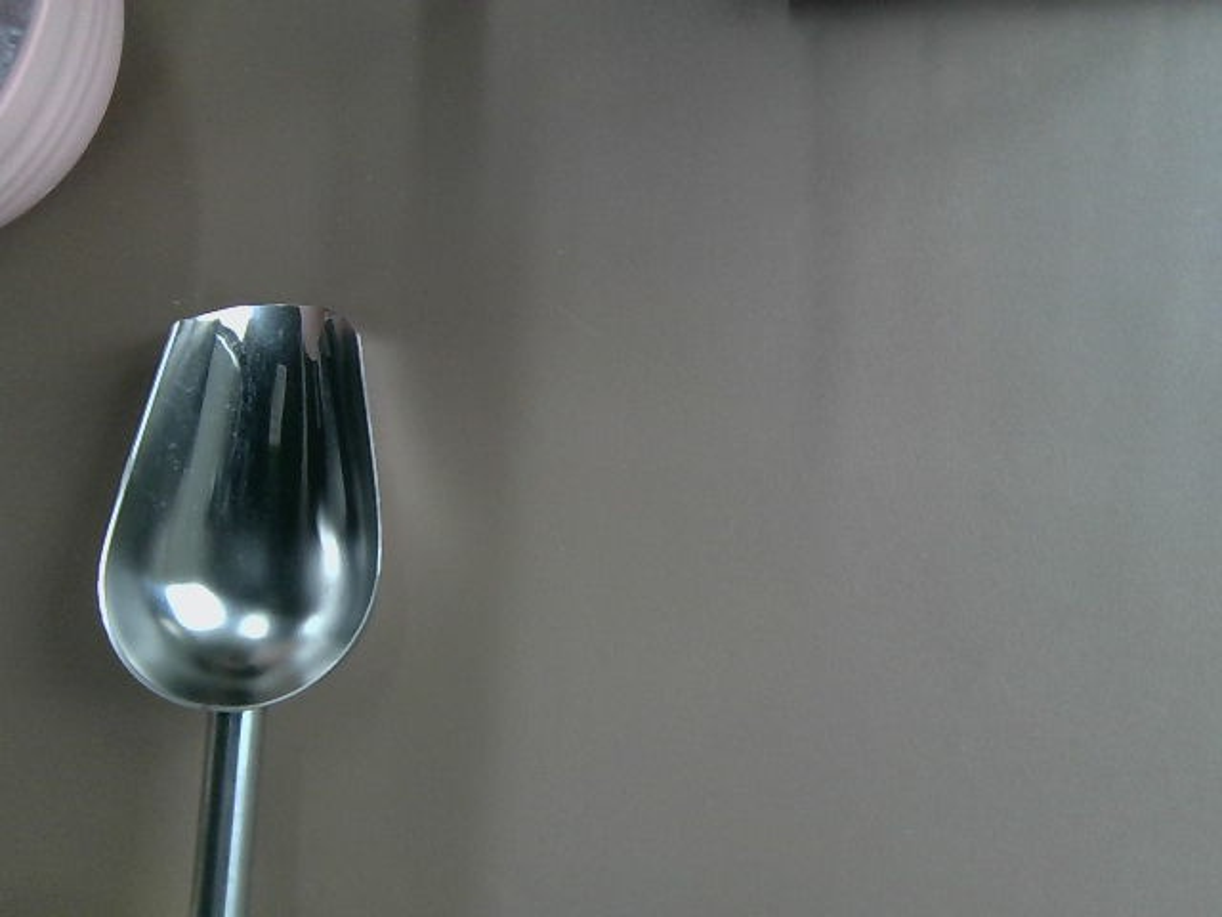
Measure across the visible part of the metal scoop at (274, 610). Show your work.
True span ≈ 9.1 cm
Opposite edges: (98, 610), (371, 610)
Span in pixels = 371 - 98 = 273 px
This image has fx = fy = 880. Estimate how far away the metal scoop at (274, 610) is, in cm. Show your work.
Depth = focal length · true span / span in pixels = 880 · 9.1 / 273 = 29.3 cm
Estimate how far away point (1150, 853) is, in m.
0.34
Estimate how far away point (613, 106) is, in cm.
33.8
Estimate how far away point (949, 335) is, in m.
0.34
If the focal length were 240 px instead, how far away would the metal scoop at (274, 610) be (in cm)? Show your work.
Depth = focal length · true span / span in pixels = 240 · 9.1 / 273 = 8.0 cm
